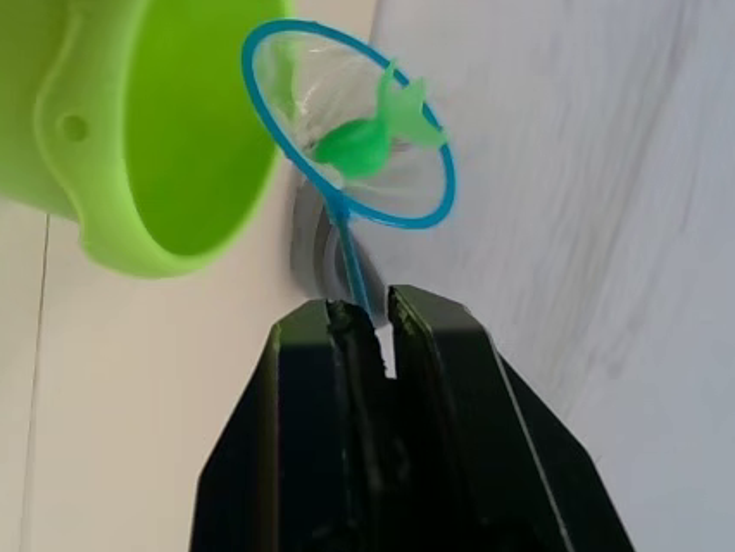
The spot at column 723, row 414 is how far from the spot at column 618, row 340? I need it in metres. ~0.10 metres.
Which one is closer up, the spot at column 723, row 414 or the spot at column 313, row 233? The spot at column 313, row 233.
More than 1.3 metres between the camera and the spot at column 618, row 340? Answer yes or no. No.
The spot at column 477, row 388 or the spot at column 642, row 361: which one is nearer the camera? The spot at column 477, row 388.
